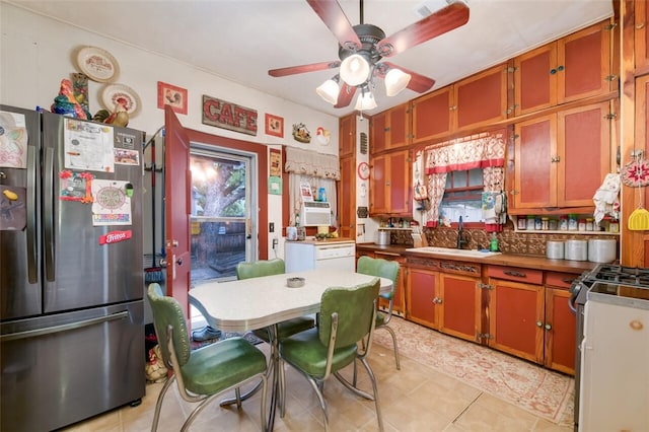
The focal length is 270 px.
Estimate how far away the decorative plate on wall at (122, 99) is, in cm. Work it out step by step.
Edges: (100, 99), (140, 99)
Real size ≈ 36.2 cm
Apparent size = 140 - 100 = 40 px
Depth = focal length * real size / apparent size = 270 * 36.2 / 40 = 244.3 cm
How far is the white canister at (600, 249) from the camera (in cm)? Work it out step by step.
Edges: (588, 250), (616, 250)
Real size ≈ 23.4 cm
Apparent size = 616 - 588 = 28 px
Depth = focal length * real size / apparent size = 270 * 23.4 / 28 = 225.6 cm
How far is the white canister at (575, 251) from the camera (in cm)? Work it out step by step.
Edges: (564, 250), (587, 250)
Real size ≈ 20.3 cm
Apparent size = 587 - 564 = 23 px
Depth = focal length * real size / apparent size = 270 * 20.3 / 23 = 238.3 cm
